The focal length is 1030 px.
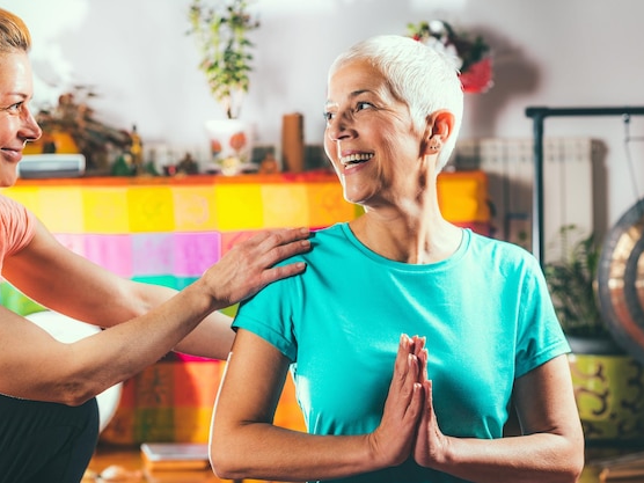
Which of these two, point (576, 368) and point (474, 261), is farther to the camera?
point (576, 368)

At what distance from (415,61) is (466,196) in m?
2.20

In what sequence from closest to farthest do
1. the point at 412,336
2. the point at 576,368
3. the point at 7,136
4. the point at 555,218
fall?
the point at 412,336 < the point at 7,136 < the point at 576,368 < the point at 555,218

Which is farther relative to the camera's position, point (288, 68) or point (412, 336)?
point (288, 68)

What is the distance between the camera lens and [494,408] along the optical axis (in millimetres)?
1365

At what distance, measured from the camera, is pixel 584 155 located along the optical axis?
4.09 metres

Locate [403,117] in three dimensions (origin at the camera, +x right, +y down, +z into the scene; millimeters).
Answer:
(110, -167, 1382)

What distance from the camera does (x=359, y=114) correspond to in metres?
1.37

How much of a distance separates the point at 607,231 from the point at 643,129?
430mm

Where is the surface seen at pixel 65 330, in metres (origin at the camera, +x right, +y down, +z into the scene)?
(-0.65, 0.23, 2.60)

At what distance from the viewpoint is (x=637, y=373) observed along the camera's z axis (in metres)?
3.51

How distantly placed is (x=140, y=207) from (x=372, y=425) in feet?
7.41

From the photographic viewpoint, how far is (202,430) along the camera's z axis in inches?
137

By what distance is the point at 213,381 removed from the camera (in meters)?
3.47

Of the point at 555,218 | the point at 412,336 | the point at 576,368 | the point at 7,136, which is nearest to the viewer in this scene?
the point at 412,336

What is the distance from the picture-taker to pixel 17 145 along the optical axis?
1629mm

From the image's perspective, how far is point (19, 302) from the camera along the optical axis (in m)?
3.39

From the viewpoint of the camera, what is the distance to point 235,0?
3.97 metres

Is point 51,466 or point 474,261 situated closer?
point 474,261

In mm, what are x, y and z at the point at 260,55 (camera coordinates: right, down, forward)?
(-245, -736, 4047)

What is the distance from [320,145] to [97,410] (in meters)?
2.31

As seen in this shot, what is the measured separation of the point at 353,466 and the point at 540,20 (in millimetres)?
3179

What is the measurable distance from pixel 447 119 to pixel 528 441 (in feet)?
1.46
